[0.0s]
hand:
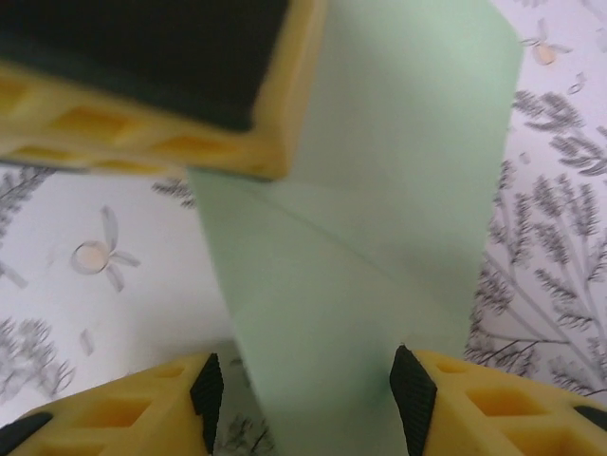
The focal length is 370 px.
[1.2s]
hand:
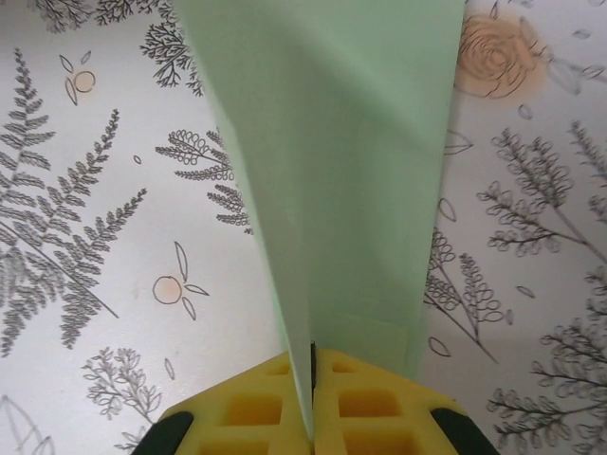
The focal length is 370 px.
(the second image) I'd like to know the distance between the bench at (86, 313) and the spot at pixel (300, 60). approx 3.8 inches
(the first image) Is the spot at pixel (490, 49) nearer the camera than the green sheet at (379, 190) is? no
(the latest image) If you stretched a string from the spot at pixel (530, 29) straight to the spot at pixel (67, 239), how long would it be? Roughly 6.0 inches in a straight line.
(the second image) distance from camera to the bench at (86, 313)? 4.2 inches, roughly.
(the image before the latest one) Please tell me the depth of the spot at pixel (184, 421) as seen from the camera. It's 2.6 inches away.
